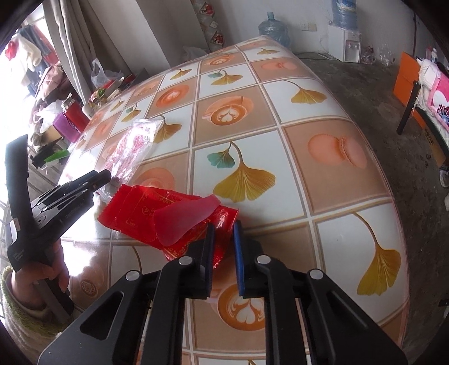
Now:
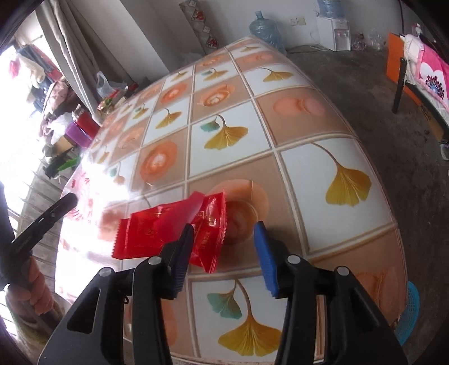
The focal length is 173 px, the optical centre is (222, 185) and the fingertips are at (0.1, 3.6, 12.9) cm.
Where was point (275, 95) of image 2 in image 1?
[309, 128]
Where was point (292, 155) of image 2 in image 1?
[331, 232]
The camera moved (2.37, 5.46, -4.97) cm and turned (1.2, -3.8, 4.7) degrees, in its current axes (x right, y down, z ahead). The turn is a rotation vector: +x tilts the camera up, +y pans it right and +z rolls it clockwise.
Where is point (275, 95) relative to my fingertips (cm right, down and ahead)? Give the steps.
Match in image 1: (309, 128)
Lens distortion: large, but it mostly cancels out here
With the camera's turn undone = (309, 128) rotated by (-1.2, 3.8, -4.7) degrees = (318, 122)
Parallax in x = 318 − 275 = 43 px
Pixels from centre = 318 − 222 = 96 px
Depth = (focal length × move right − pixels from centre × move ahead) / parallax = (173 × 2.37 − 96 × (-4.97)) / 43 = (410.01 − (-477.12)) / 43 = 887.13 / 43 = 20.6 cm
Right of the camera ≈ 7.3 cm
Down from the camera ≈ -12.3 cm
From the fingertips = (right, down, depth) − fingertips = (7.3, -12.3, 20.6) − (0.1, 3.6, 12.9) = (7.2, -15.9, 7.7) cm
Would the fingertips close on that exact spot? no
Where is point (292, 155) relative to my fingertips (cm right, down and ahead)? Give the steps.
Match in image 1: (331, 232)
Lens distortion: too large to triangulate
Depth by eye ≈ 14.7 cm
Right of the camera ≈ 6.4 cm
Down from the camera ≈ -2.7 cm
From the fingertips = (right, down, depth) − fingertips = (6.4, -2.7, 14.7) − (0.1, 3.6, 12.9) = (6.3, -6.3, 1.8) cm
Would the fingertips close on that exact spot? no
